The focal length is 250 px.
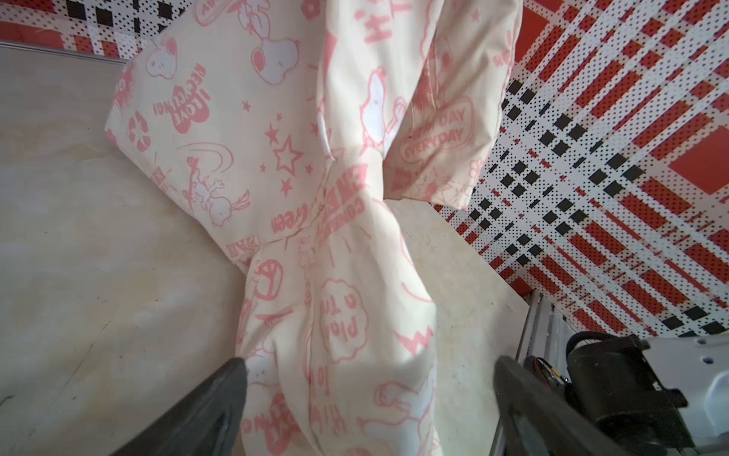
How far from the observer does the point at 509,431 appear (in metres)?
0.09

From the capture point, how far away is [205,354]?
215 mm

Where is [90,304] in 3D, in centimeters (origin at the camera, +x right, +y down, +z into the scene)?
(-22.0, 5.8, 20.2)

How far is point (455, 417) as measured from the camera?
0.28m

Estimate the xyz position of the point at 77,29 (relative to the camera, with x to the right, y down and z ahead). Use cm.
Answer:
(-44.7, -28.1, 39.2)

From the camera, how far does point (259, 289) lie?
0.594 ft

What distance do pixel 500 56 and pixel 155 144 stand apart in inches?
11.12

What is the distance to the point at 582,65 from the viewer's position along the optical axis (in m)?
0.44

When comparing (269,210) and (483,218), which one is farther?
(483,218)

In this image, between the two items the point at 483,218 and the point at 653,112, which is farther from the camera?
the point at 483,218

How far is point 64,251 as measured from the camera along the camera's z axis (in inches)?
8.51

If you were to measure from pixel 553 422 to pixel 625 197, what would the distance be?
0.55m

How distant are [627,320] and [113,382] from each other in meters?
0.71

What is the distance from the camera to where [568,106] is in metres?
0.46

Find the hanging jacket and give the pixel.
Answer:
(335, 197)

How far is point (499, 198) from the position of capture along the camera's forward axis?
22.29 inches

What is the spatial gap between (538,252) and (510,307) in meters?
0.15

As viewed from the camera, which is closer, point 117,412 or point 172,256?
point 117,412
